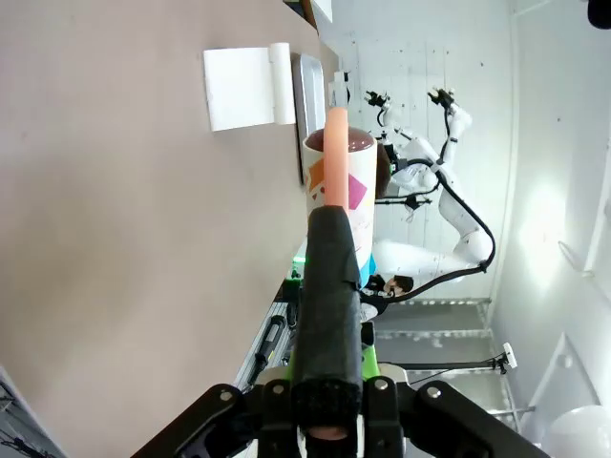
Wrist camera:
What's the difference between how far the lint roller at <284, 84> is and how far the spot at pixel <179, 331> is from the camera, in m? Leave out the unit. 0.08
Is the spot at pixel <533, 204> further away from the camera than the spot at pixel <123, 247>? Yes.
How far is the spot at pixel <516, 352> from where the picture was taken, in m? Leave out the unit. 3.07
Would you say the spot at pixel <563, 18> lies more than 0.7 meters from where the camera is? Yes.
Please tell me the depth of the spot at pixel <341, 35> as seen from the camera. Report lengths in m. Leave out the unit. 3.40
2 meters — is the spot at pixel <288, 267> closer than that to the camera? Yes.
